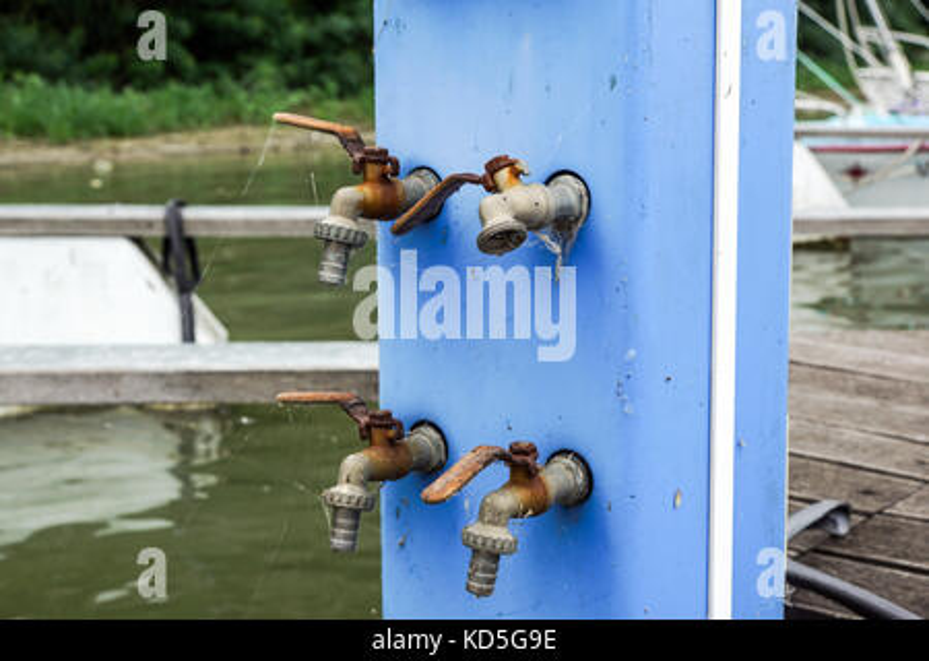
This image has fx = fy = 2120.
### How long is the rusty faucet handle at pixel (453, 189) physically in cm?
Tip to tip, the rusty faucet handle at pixel (453, 189) measures about 9 cm.

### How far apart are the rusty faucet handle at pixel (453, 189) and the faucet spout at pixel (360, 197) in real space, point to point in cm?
The direct distance between the rusty faucet handle at pixel (453, 189) and the faucet spout at pixel (360, 197) works out to 7 cm.

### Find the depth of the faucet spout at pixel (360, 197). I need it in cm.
The depth at the faucet spout at pixel (360, 197) is 137 cm.

